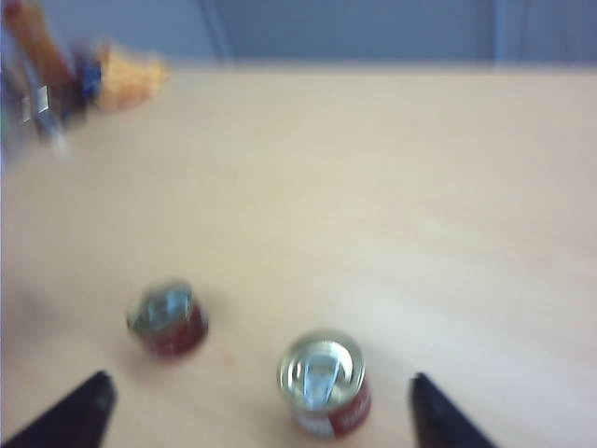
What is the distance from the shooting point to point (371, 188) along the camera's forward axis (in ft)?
1.554

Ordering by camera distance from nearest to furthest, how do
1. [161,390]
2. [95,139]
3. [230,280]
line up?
[161,390] < [230,280] < [95,139]

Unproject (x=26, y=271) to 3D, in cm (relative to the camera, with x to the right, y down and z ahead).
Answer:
(-32.1, 5.6, 49.3)

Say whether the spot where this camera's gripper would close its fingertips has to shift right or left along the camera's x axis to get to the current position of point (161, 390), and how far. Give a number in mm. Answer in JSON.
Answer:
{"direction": "left", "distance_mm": 99}

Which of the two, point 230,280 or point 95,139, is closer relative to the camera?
point 230,280

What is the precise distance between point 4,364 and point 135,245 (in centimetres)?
16.5

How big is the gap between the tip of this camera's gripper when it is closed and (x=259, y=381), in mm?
230

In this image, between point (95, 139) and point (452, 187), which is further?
point (95, 139)

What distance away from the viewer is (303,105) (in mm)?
695

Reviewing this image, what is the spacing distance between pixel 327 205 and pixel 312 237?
0.173ft

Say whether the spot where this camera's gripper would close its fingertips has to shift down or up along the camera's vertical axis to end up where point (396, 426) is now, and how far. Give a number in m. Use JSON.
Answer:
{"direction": "down", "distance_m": 0.090}

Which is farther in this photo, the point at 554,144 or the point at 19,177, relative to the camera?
the point at 19,177

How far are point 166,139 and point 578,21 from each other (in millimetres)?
1645

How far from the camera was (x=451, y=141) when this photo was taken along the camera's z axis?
51.2 cm

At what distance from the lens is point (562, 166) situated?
43.0 centimetres

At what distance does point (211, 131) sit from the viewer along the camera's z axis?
696 mm

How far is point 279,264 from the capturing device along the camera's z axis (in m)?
0.406

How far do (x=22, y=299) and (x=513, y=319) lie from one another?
47.3 centimetres

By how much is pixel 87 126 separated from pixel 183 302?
66.0 centimetres

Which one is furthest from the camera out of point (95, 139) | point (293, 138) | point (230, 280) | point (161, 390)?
point (95, 139)

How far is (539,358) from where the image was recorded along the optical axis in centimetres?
27.9

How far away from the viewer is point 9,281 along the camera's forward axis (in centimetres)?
48.4

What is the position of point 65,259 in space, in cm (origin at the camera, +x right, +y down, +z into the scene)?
(-27.6, 4.2, 49.4)

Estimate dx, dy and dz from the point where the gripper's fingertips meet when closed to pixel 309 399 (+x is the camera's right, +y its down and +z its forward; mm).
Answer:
(12, 68, 159)

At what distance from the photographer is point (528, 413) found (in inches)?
10.02

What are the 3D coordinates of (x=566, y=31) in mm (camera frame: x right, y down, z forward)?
(1001, -729, 1616)

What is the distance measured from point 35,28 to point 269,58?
1613mm
